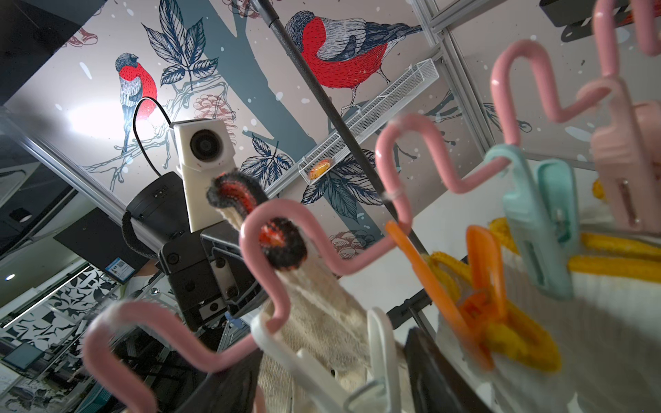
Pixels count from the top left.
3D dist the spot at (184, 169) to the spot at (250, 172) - 586 mm
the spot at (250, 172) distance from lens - 732 mm
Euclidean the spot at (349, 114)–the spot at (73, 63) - 725 mm
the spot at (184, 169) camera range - 169 mm
